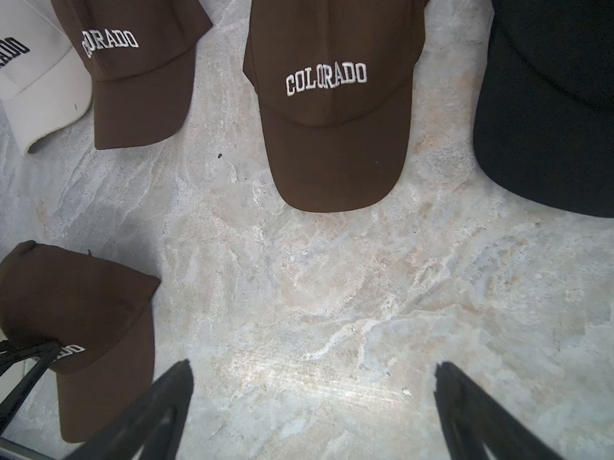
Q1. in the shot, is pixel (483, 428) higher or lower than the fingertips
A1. lower

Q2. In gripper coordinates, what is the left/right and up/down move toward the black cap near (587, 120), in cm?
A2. 22.1 to the right, 6.8 up

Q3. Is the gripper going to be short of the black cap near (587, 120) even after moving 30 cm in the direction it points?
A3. nope

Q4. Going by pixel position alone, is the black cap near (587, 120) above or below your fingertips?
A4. above

